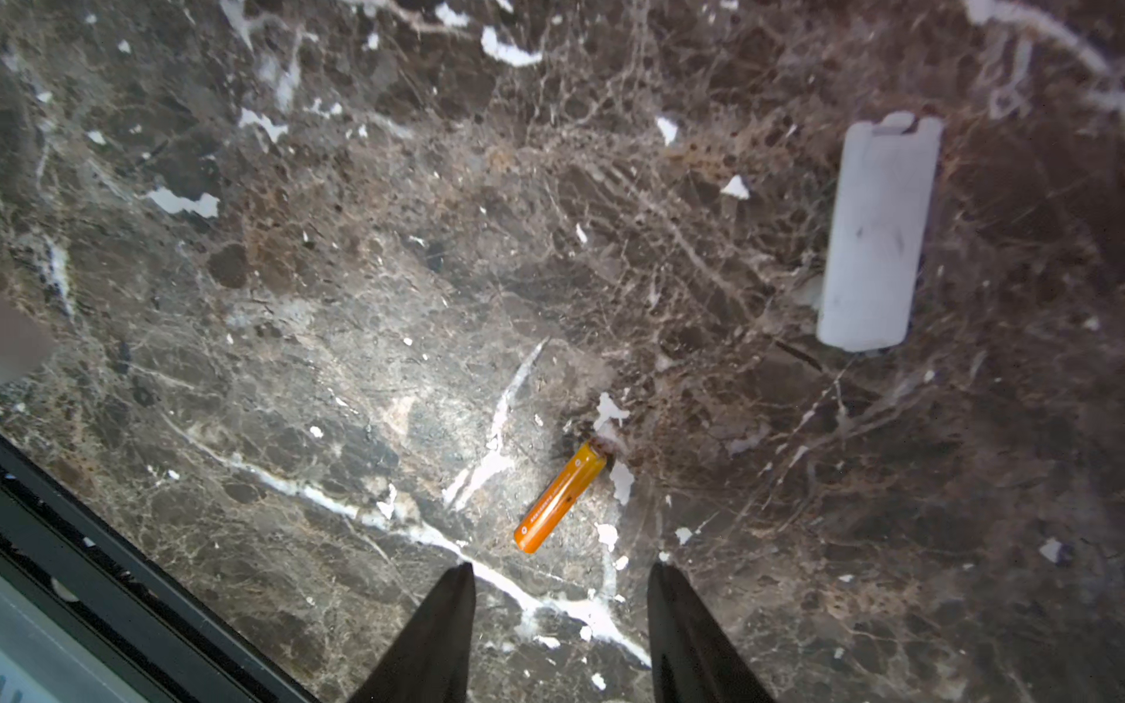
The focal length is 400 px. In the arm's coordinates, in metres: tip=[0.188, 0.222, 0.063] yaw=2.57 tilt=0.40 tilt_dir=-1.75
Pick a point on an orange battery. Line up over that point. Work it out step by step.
Orange battery: at (583, 467)
Spot straight below the gripper: (573, 505)
Gap right in the picture ≈ 0.004 m
Gap up in the picture ≈ 0.013 m
Picture right, in the arm's axes = (cos(yaw), sin(yaw)) = (cos(2.57), sin(2.57)) = (-0.841, 0.541)
Picture up, in the arm's axes = (-sin(yaw), cos(yaw)) = (-0.541, -0.841)
Move = gap right × picture right + gap up × picture up = 0.004 × (-0.841, 0.541) + 0.013 × (-0.541, -0.841) = (-0.010, -0.009) m
Target = tip + move = (0.188, 0.222) + (-0.010, -0.009) = (0.178, 0.213) m
Length of the move = √((-0.010)² + (-0.009)²) = 0.013 m
Lined up already (within 0.02 m)? 0.013 < 0.02, so yes
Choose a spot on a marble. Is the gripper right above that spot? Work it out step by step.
Marble: at (357, 208)
Spot straight below the gripper: (573, 505)
Gap right in the picture ≈ -0.080 m
Gap up in the picture ≈ 0.098 m
Picture right, in the arm's axes = (cos(yaw), sin(yaw)) = (cos(2.57), sin(2.57)) = (-0.841, 0.541)
Picture up, in the arm's axes = (-sin(yaw), cos(yaw)) = (-0.541, -0.841)
Move = gap right × picture right + gap up × picture up = -0.080 × (-0.841, 0.541) + 0.098 × (-0.541, -0.841) = (0.014, -0.126) m
Target = tip + move = (0.188, 0.222) + (0.014, -0.126) = (0.202, 0.096) m
Length of the move = √(0.014² + (-0.126)²) = 0.127 m
Lined up (within 0.02 m)? 0.127 ≥ 0.02, so no
